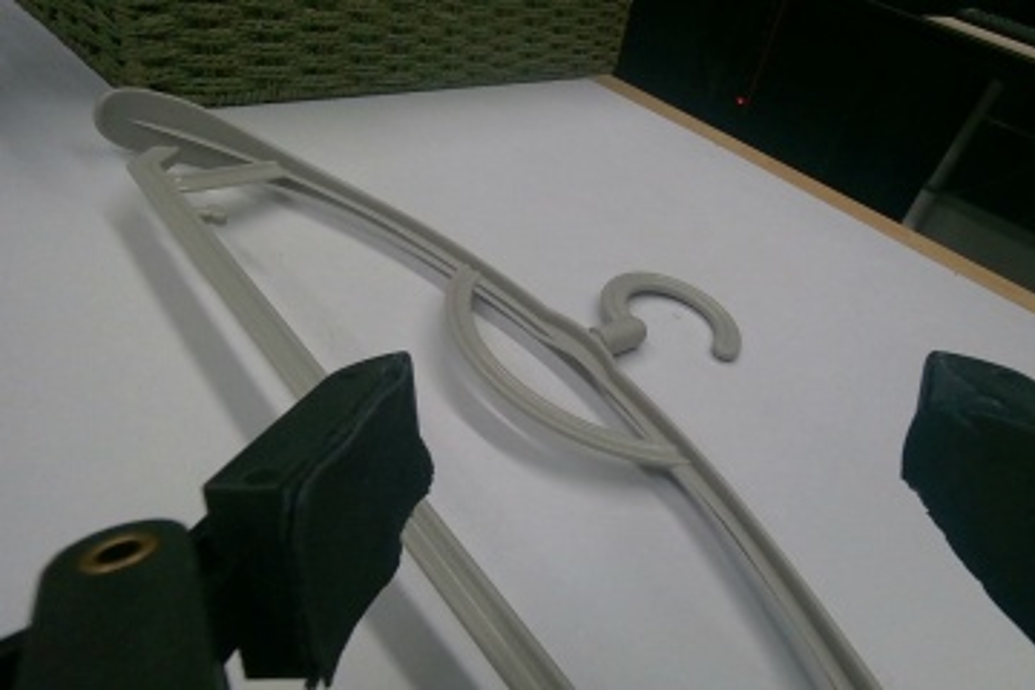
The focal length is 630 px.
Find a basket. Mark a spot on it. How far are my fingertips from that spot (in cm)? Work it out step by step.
Where the fingertips would meet: at (657, 381), depth ≈ 11.2 cm
Basket: at (214, 50), depth ≈ 31.6 cm
Forward = object depth - fingertip depth = 31.6 - 11.2 = 20.4 cm
Right of the fingertips ≈ -21.0 cm
Down from the fingertips ≈ -15.7 cm
Total distance = sqrt(forward^2 + right^2 + down^2) = sqrt(20.4^2 + (-21.0)^2 + (-15.7)^2) = 33.2 cm
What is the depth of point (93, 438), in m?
0.166
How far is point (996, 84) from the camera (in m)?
1.391
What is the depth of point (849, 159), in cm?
170.0
